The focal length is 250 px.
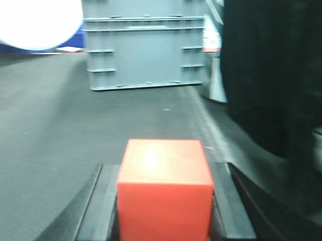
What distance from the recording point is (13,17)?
111.7 centimetres

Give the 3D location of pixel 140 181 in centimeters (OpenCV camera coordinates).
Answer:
(-0.7, 2.3, 8.3)

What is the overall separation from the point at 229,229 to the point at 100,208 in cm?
4.1

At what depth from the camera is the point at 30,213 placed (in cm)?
38.6

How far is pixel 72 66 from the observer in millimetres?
1141

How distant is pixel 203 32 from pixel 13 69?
0.835 metres

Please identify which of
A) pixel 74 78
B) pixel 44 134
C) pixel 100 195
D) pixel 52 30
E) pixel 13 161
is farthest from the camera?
pixel 52 30

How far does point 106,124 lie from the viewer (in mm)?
647

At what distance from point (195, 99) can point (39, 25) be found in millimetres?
901

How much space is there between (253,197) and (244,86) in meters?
0.374

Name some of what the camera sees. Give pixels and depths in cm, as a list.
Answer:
- block [164,194]: 8.4 cm

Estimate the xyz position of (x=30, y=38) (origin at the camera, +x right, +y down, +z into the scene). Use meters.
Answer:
(-0.625, -0.355, 1.208)

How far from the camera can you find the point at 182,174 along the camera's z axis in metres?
0.087

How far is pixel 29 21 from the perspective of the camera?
1.179m

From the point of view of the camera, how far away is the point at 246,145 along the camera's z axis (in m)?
0.551

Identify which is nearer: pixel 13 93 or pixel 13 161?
pixel 13 161

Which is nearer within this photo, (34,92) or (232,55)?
(232,55)

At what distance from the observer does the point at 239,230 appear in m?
0.074
